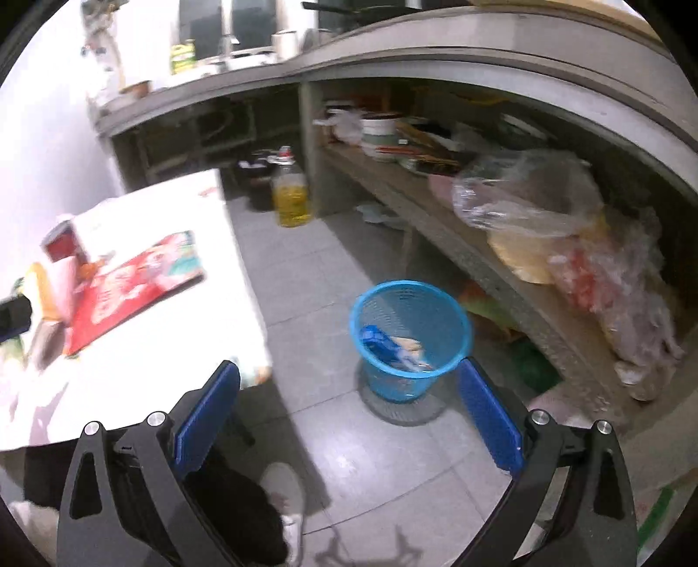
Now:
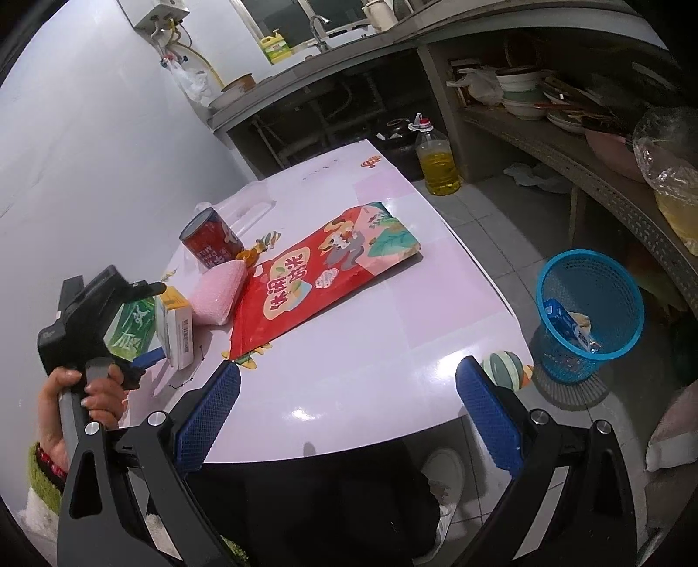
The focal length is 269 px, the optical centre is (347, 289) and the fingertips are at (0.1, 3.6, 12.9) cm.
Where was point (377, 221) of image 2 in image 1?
[180, 247]
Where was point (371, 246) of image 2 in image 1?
[169, 267]
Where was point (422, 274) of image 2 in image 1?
[199, 293]
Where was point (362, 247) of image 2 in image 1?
[164, 268]
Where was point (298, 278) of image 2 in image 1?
[120, 290]
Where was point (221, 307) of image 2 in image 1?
[64, 310]
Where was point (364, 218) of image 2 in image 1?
[173, 243]
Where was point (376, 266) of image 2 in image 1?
[167, 283]
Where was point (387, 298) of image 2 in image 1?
[171, 310]
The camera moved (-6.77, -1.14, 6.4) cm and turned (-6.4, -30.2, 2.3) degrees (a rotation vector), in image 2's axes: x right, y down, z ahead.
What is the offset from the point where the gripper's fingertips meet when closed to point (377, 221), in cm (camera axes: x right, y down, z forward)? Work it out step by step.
Same point in image 1: (180, 247)
Lens distortion: too large to triangulate
Depth by eye: about 25.8 cm
Right of the camera: about 2.9 cm
Down from the camera: about -6.7 cm
Offset = (right, down, depth) - fingertips = (2.9, -6.7, 25.8) - (0.1, 3.6, 12.9) = (2.8, -10.3, 12.9) cm
Between the fingers? no
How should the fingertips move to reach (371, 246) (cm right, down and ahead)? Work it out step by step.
Same point in image 1: (169, 267)
Lens distortion: too large to triangulate
Depth by eye: about 24.0 cm
Right of the camera = (x - centre x) * depth / focal length = (371 - 347) * 24.0 / 269 = 2.1 cm
Down from the camera = (y - centre y) * depth / focal length = (246 - 289) * 24.0 / 269 = -3.8 cm
Offset = (right, down, depth) - fingertips = (2.1, -3.8, 24.0) - (0.1, 3.6, 12.9) = (2.0, -7.4, 11.1) cm
Between the fingers? no
